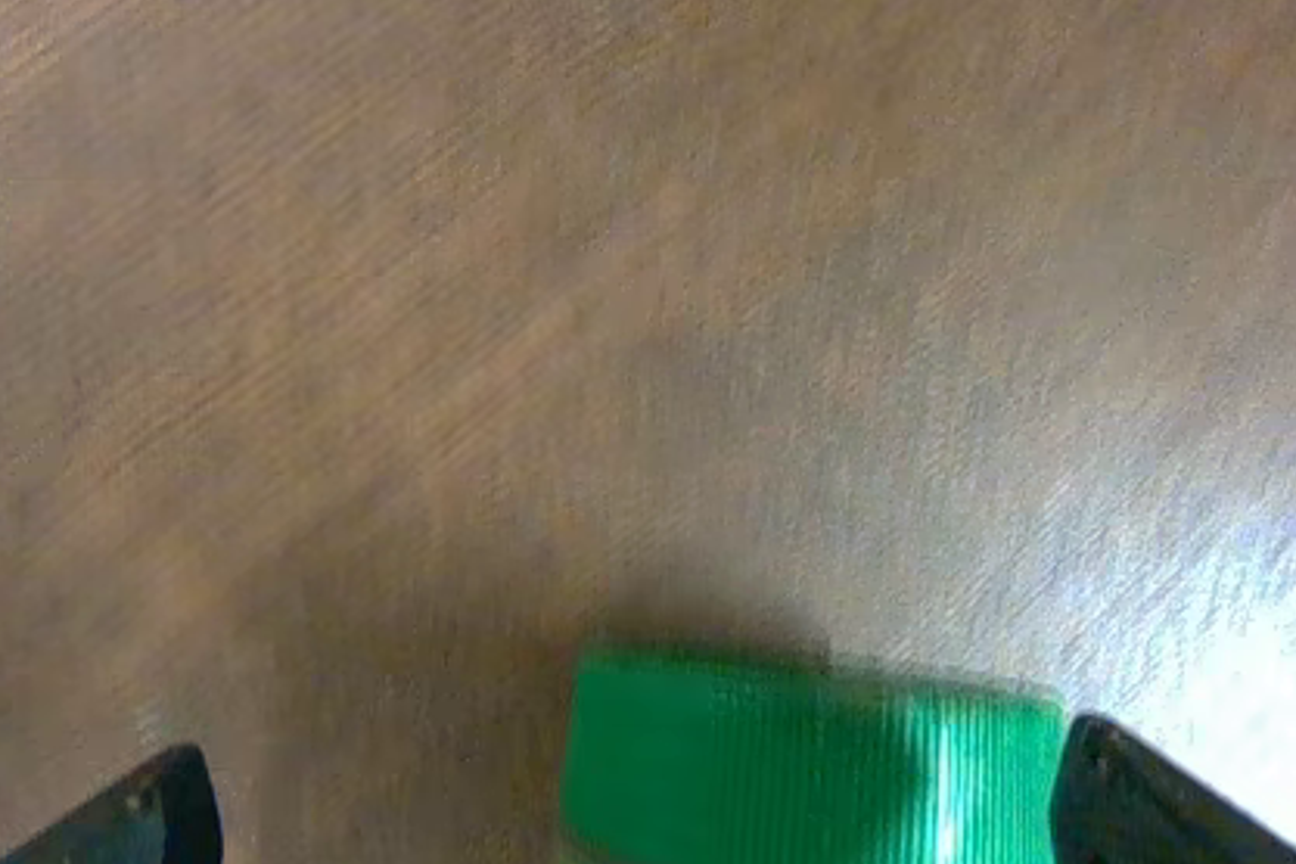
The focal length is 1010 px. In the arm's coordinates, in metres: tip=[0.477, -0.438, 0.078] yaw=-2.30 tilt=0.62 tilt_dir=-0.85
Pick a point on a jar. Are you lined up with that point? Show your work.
Jar: at (806, 853)
Where the gripper would land, going straight down: (572, 728)
Error right in the image: about 0.028 m
Error up in the image: about -0.014 m
Image right, in the arm's axes = (cos(yaw), sin(yaw)) = (cos(-2.30), sin(-2.30)) = (-0.666, -0.746)
Image up, in the arm's axes = (-sin(yaw), cos(yaw)) = (0.746, -0.666)
Move = error right * image right + error up * image up = 0.028 * (-0.666, -0.746) + (-0.014) * (0.746, -0.666) = (-0.029, -0.012) m
Goal = tip + move = (0.477, -0.438) + (-0.029, -0.012) = (0.448, -0.450) m
Length of the move = sqrt((-0.029)^2 + (-0.012)^2) = 0.031 m
Lined up (within 0.02 m)? 0.031 >= 0.02, so no
